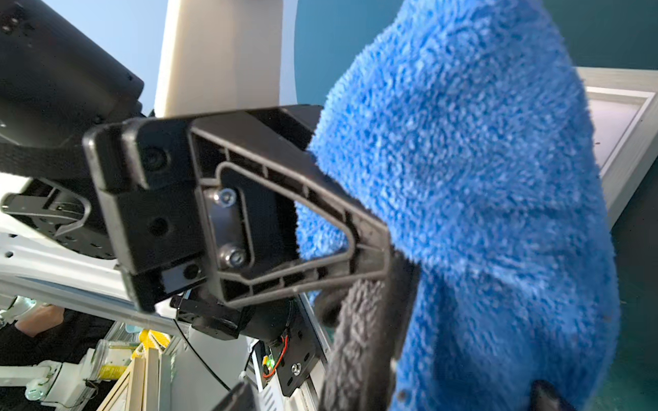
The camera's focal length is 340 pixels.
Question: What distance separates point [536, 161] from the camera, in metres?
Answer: I'd say 0.076 meters.

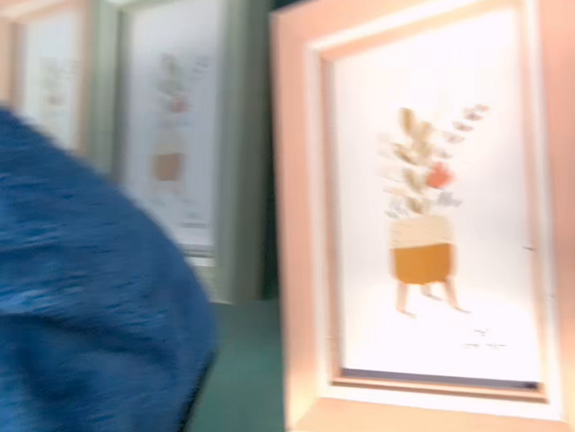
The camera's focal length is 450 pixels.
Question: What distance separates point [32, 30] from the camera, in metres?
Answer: I'd say 0.412 meters.

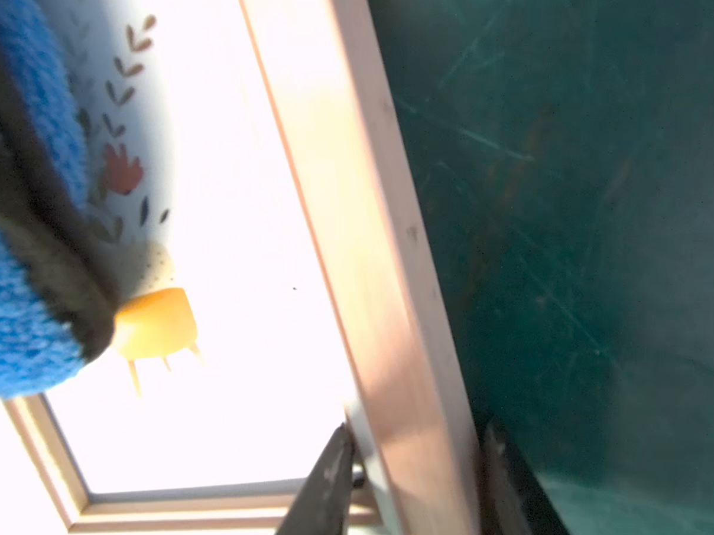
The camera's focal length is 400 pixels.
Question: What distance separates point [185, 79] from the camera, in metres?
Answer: I'd say 0.086 meters.

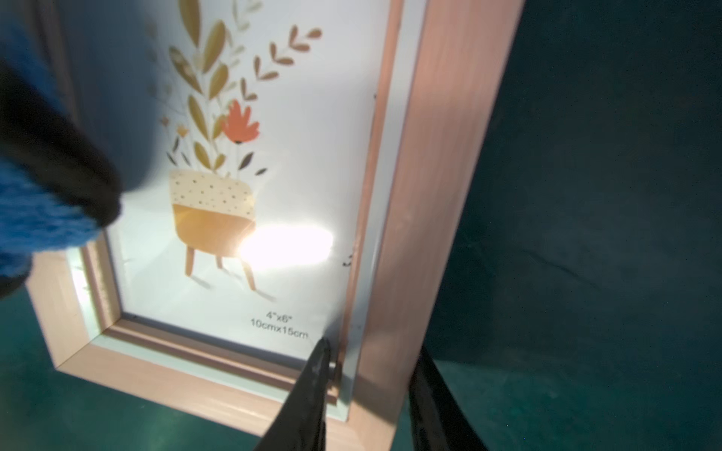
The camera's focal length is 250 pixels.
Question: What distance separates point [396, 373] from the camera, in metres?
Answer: I'd say 0.080 meters.

